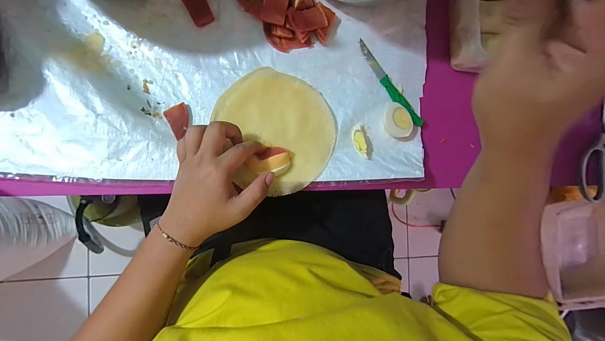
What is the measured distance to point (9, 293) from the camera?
3.092 feet

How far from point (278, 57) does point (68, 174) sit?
313 mm

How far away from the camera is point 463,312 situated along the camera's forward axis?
0.291m

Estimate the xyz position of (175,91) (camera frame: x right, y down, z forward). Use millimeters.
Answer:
(-172, -107, 357)

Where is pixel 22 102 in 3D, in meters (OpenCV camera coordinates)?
(-0.352, -0.086, 0.331)

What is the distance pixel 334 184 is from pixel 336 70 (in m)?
0.166

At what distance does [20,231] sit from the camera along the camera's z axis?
2.521ft

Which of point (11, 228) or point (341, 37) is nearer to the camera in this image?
point (341, 37)

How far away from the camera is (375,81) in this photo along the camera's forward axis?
39.0 centimetres

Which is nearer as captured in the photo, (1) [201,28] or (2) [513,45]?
(2) [513,45]

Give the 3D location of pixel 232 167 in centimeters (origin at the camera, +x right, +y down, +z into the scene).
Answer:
(-8.1, -0.3, 30.6)

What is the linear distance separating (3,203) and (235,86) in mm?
911

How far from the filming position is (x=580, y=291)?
1030 millimetres

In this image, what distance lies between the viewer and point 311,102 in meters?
0.378

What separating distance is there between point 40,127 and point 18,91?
53 millimetres

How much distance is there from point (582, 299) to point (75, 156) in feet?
5.338

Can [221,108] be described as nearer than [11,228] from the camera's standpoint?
Yes

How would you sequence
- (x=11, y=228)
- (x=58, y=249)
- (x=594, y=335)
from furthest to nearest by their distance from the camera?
(x=594, y=335) > (x=58, y=249) > (x=11, y=228)

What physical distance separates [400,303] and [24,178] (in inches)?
18.43

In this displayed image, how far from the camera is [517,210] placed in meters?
0.235

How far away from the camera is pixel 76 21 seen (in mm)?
341

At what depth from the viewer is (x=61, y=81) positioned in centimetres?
32.5

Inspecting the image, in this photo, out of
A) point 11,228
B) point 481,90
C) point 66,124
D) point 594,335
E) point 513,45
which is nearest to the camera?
point 513,45
